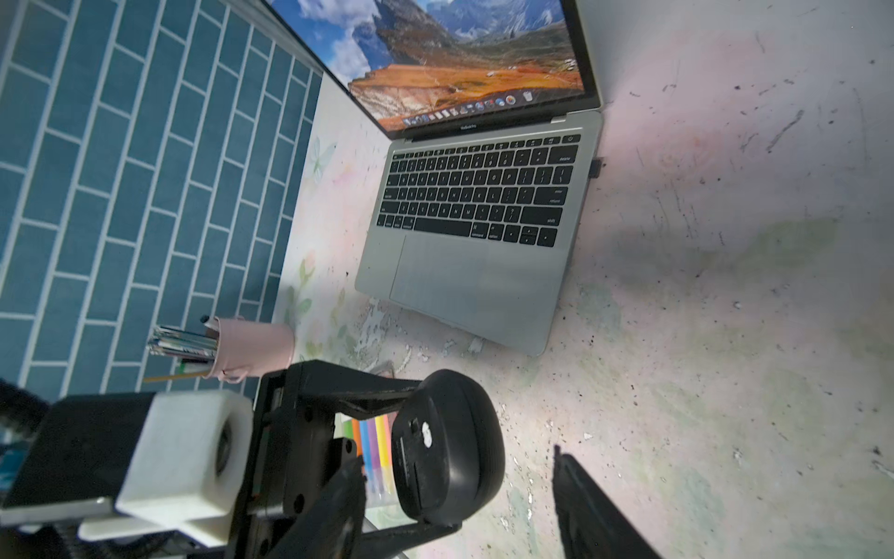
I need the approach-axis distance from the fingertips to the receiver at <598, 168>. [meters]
around 0.235 m

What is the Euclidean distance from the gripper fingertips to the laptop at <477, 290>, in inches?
around 9.6 in

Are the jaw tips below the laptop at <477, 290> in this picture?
yes

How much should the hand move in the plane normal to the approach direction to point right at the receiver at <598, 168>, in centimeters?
right 12.9 cm, then up 5.3 cm

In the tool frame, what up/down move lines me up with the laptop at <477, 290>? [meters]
down 0.062 m

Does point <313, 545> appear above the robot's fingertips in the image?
no

